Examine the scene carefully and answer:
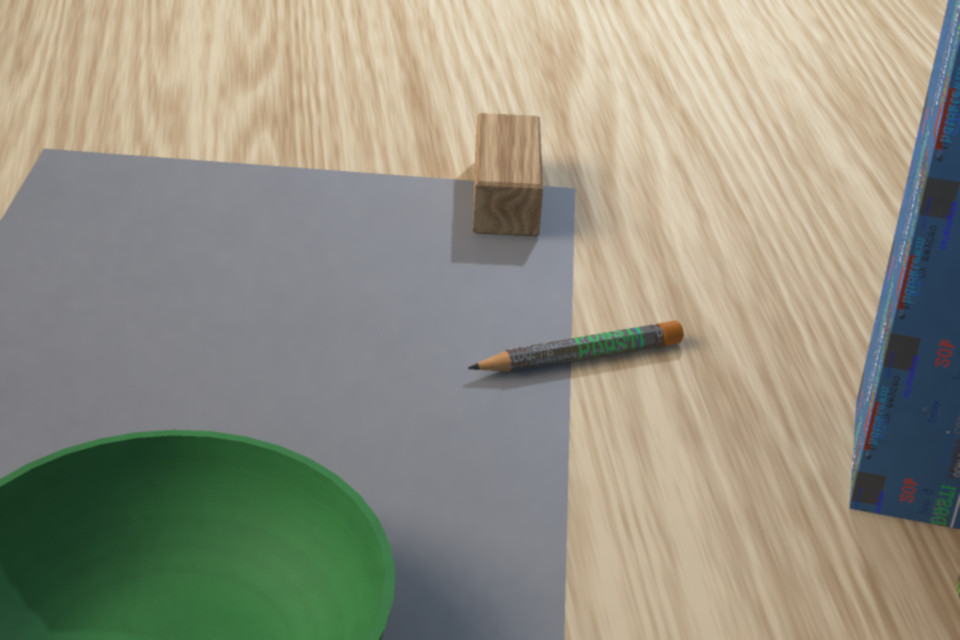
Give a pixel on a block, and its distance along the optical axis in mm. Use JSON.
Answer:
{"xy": [508, 175], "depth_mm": 700}

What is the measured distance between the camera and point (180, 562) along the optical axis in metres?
0.520

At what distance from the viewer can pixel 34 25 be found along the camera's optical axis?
2.834ft

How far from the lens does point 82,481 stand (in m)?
0.517

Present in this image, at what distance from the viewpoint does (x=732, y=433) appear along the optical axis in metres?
0.601

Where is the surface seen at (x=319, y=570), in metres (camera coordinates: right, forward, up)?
(-0.050, 0.508, -0.079)

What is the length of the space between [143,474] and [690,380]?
8.60 inches

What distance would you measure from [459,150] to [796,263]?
172 mm

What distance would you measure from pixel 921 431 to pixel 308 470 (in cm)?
20.5

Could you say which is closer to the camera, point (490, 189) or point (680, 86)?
point (490, 189)

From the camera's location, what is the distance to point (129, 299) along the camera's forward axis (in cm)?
65.3

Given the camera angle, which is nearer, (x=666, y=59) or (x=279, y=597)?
(x=279, y=597)

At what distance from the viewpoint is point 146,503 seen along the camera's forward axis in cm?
52.4

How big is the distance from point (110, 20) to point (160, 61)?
0.059 metres

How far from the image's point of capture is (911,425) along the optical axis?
1.782ft

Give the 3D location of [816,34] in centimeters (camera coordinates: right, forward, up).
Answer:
(18.9, 90.7, 16.0)

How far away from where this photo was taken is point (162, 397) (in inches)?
23.66
